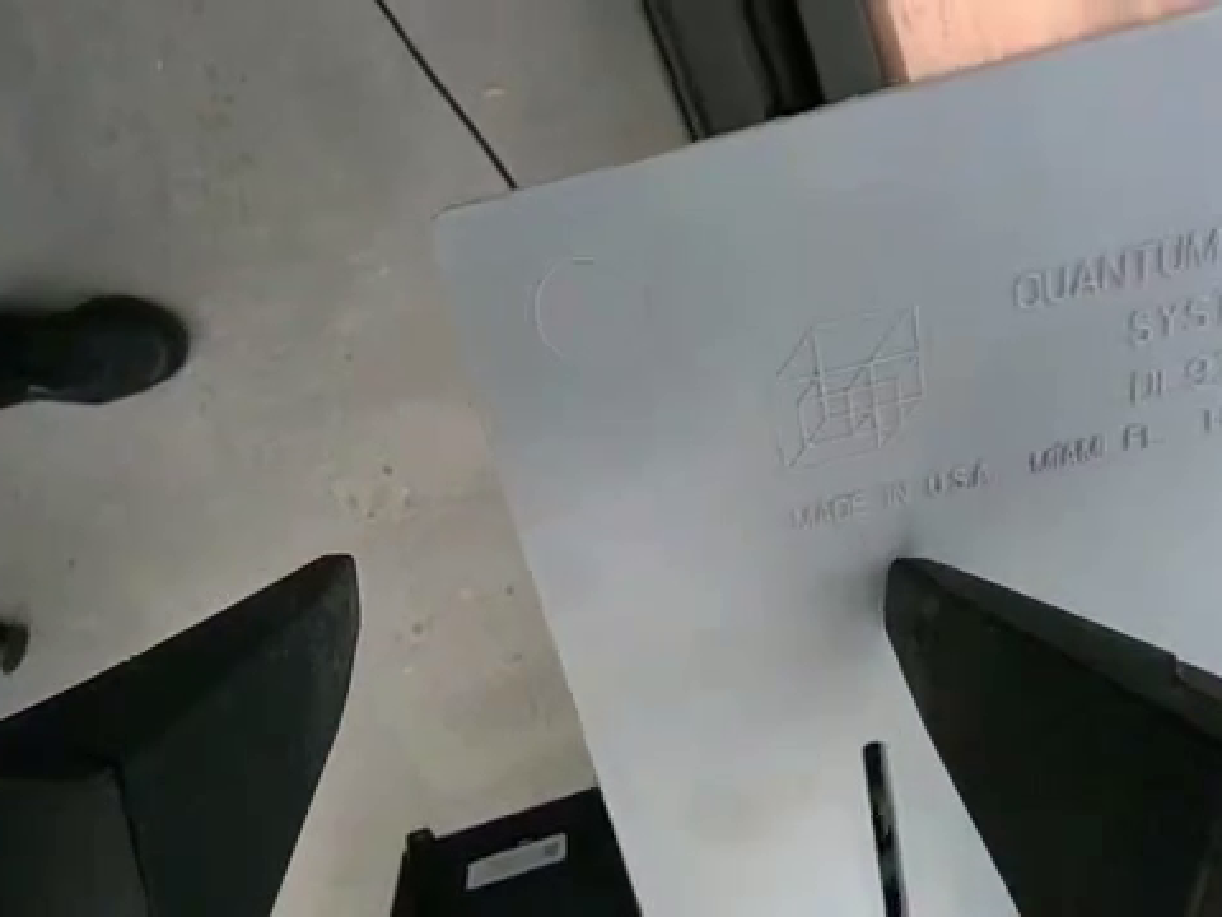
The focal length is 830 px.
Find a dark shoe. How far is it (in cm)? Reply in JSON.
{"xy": [90, 355], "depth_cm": 88.6}
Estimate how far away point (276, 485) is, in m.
1.01
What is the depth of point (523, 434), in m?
0.11
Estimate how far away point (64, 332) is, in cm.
88.4
